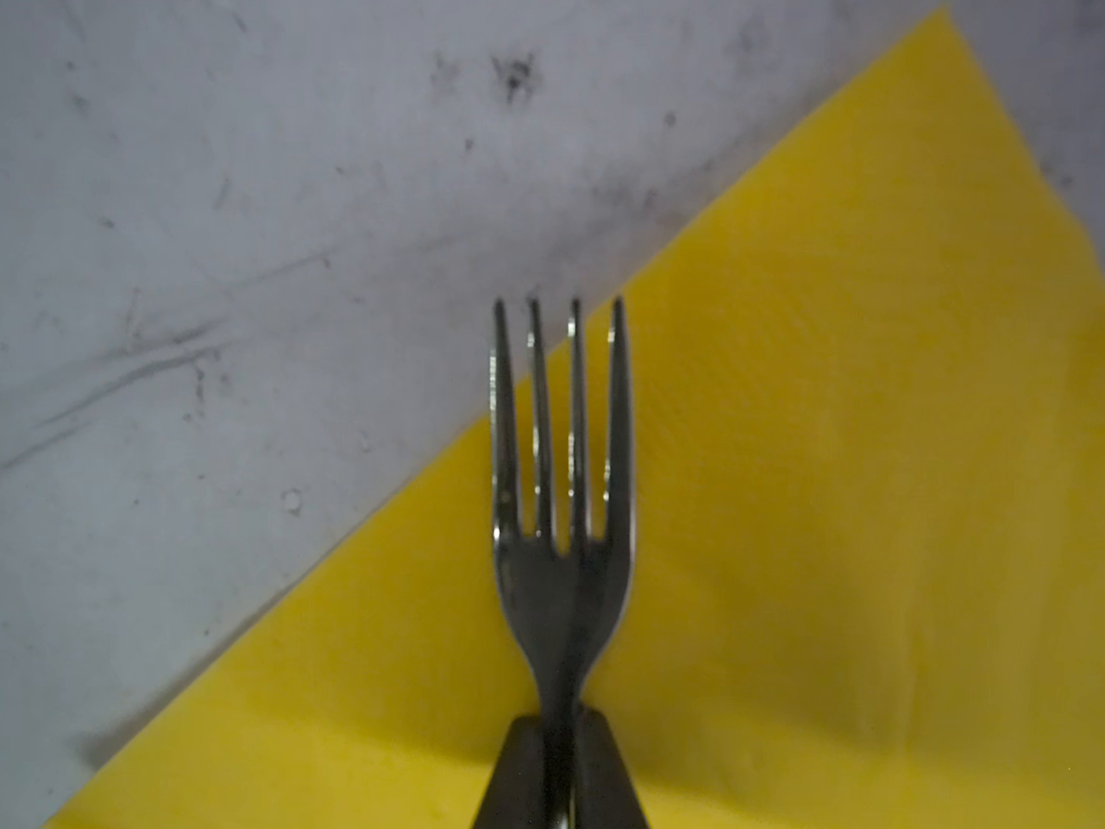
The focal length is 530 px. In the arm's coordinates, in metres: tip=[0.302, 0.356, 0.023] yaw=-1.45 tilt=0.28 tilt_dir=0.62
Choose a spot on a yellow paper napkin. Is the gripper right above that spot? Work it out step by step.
Yellow paper napkin: at (951, 684)
Where the gripper would land: (549, 730)
Gap right in the image ~ 0.066 m
Gap up in the image ~ 0.014 m
Image right, in the arm's axes = (cos(yaw), sin(yaw)) = (cos(-1.45), sin(-1.45)) = (0.121, -0.993)
Image up, in the arm's axes = (-sin(yaw), cos(yaw)) = (0.993, 0.121)
Move = gap right * image right + gap up * image up = 0.066 * (0.121, -0.993) + 0.014 * (0.993, 0.121) = (0.022, -0.064) m
New position = tip + move = (0.302, 0.356) + (0.022, -0.064) = (0.324, 0.292) m
Distance to move = sqrt(0.022**2 + (-0.064)**2) = 0.068 m
Lined up (within 0.02 m)? 0.068 >= 0.02, so no
